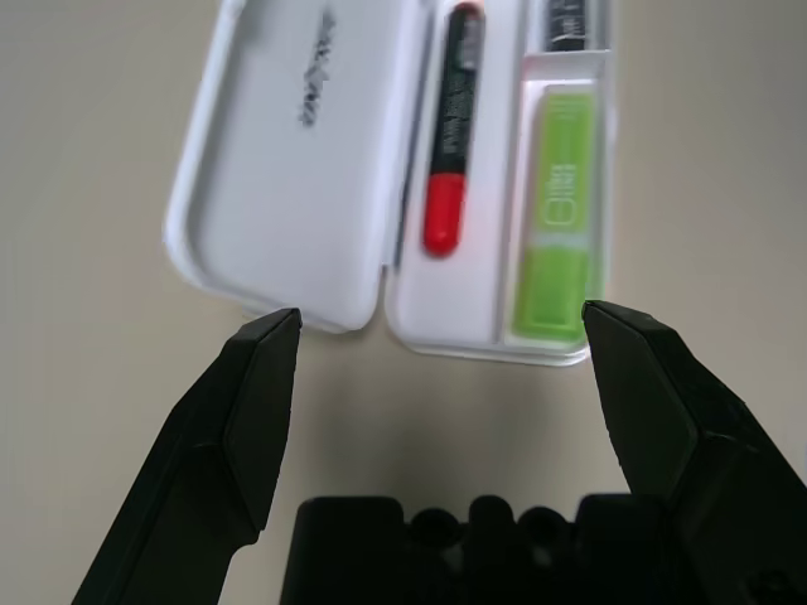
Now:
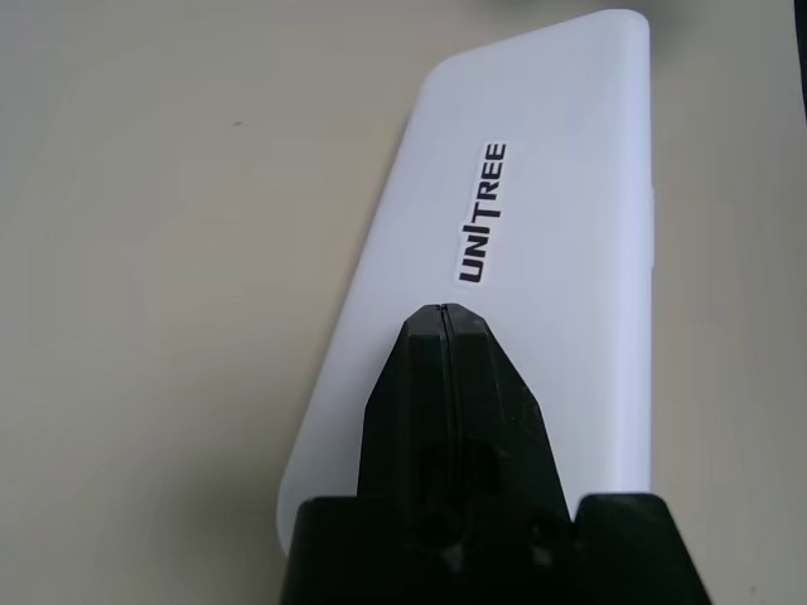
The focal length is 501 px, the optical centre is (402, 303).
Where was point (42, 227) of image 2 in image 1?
[157, 194]
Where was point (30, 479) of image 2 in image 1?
[218, 349]
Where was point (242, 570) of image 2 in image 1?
[358, 369]
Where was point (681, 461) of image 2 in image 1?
[659, 222]
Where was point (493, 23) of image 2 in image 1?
out of view
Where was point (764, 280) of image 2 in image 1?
[733, 44]
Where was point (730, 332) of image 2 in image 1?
[699, 104]
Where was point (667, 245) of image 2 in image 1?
[636, 43]
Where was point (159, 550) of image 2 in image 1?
[305, 369]
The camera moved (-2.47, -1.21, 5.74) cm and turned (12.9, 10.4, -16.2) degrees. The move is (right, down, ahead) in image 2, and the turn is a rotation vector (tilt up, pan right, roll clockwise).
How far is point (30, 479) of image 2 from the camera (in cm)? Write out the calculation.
Same point in image 1: (218, 349)
Lens distortion: small
Without the rotation = (218, 349) rotated by (-12.9, -10.4, 16.2) degrees = (74, 400)
Parallax in y = 400 - 479 = -79 px
Pixels from centre = 400 - 303 = 97 px
Depth = (focal length × move down - pixels from centre × move ahead) / parallax = (501 × (-1.21) - 97 × 5.74) / (-79) = (-606.21 - 556.78) / (-79) = -1162.99 / (-79) = 14.7 cm
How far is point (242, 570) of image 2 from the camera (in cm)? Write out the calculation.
Same point in image 1: (358, 369)
Lens distortion: small
Without the rotation = (358, 369) rotated by (-12.9, -10.4, 16.2) degrees = (224, 463)
Parallax in y = 463 - 570 = -107 px
Pixels from centre = 463 - 303 = 160 px
Depth = (focal length × move down - pixels from centre × move ahead) / parallax = (501 × (-1.21) - 160 × 5.74) / (-107) = (-606.21 - 918.4) / (-107) = -1524.61 / (-107) = 14.2 cm
